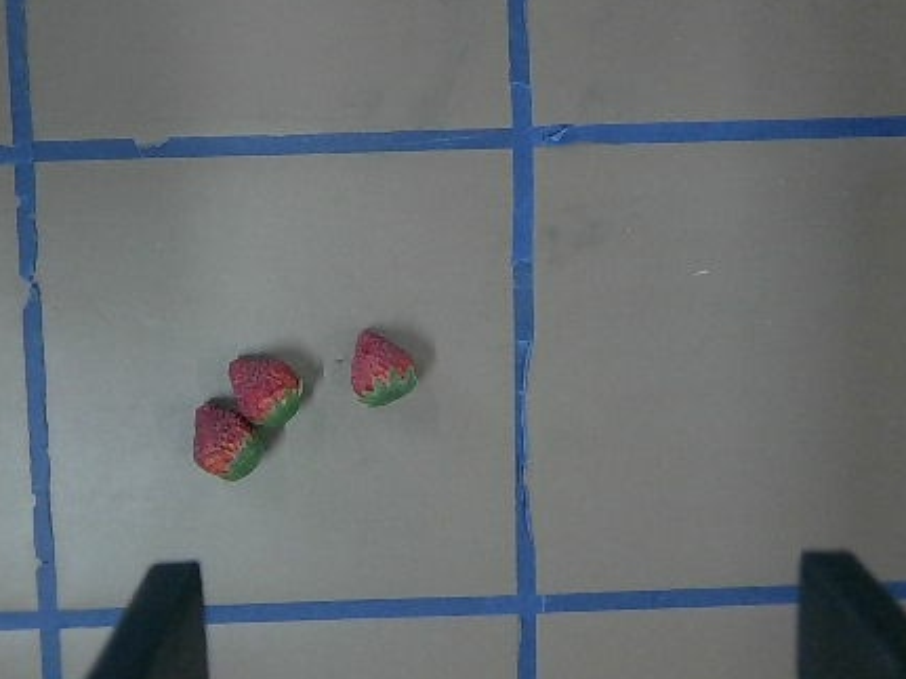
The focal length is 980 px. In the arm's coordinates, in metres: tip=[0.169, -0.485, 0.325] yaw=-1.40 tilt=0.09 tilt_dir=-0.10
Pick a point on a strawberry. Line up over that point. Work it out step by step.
Strawberry: pixel (383, 366)
Where the gripper would land: (438, 332)
Error right in the image ≈ -0.026 m
Error up in the image ≈ -0.012 m
Image right, in the arm's axes = (cos(yaw), sin(yaw)) = (cos(-1.40), sin(-1.40)) = (0.170, -0.985)
Image up, in the arm's axes = (-sin(yaw), cos(yaw)) = (0.985, 0.170)
Move = error right * image right + error up * image up = -0.026 * (0.170, -0.985) + (-0.012) * (0.985, 0.170) = (-0.016, 0.024) m
New position = tip + move = (0.169, -0.485) + (-0.016, 0.024) = (0.153, -0.461) m
Length of the move = sqrt((-0.016)^2 + 0.024^2) = 0.029 m
Lined up already (within 0.02 m)? 0.029 >= 0.02, so no
